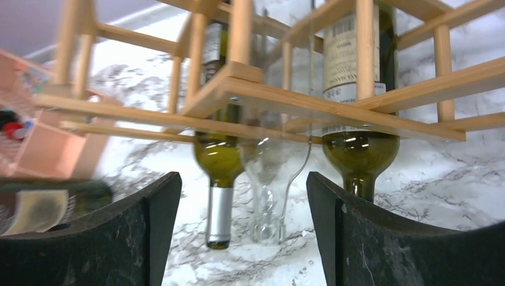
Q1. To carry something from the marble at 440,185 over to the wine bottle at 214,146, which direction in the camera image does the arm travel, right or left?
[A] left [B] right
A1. [A] left

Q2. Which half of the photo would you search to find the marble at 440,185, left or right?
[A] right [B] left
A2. [A] right

